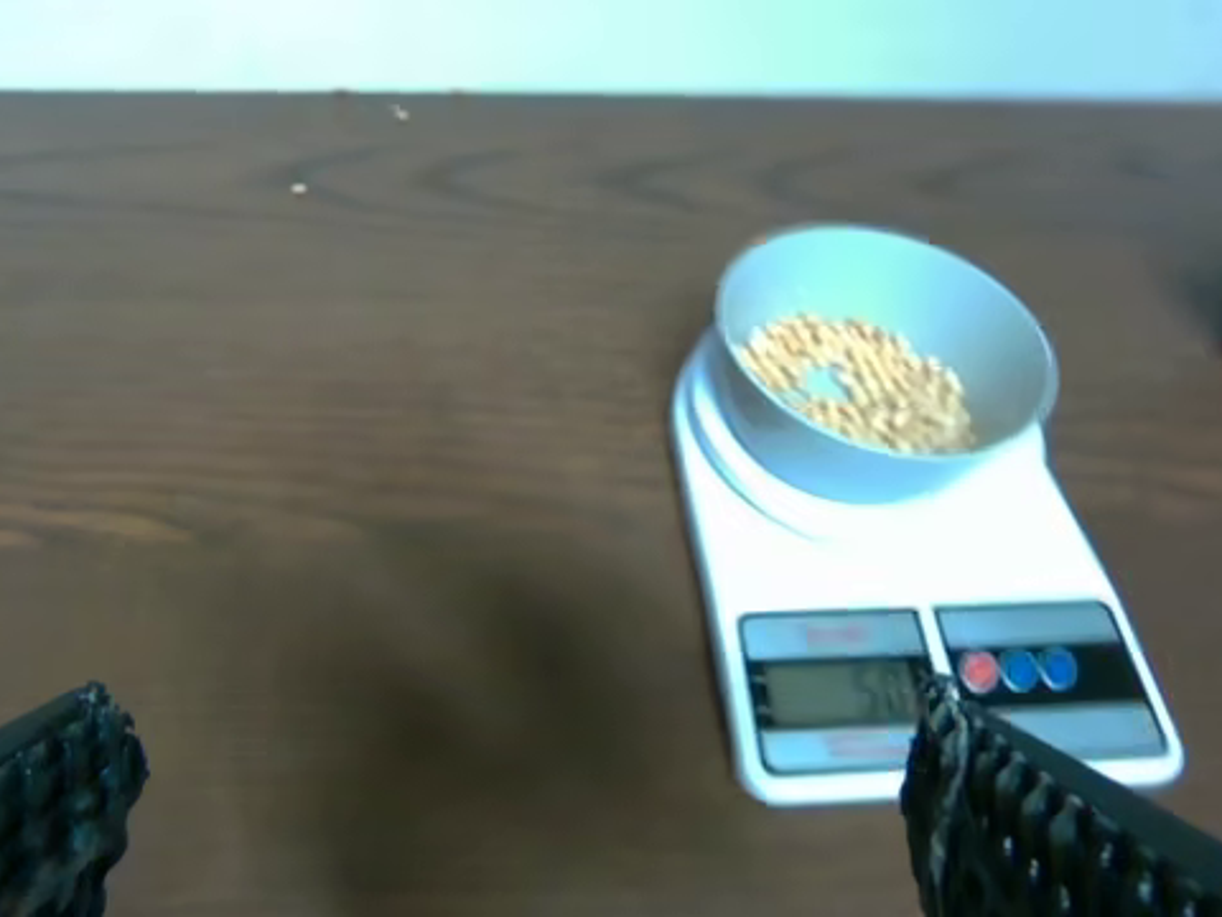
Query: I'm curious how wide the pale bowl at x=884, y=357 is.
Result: 11.8 centimeters
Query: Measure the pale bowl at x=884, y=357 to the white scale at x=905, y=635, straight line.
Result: 11.5 centimeters
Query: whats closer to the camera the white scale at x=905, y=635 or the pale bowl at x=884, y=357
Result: the white scale
